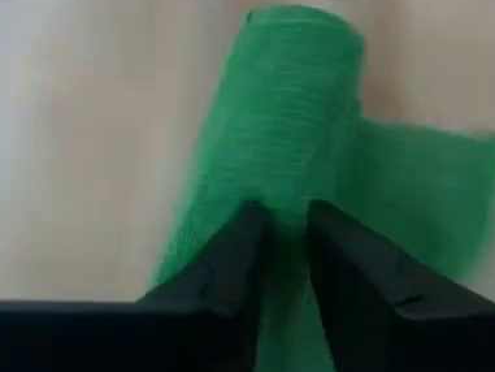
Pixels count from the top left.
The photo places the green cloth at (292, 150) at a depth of 4 inches.
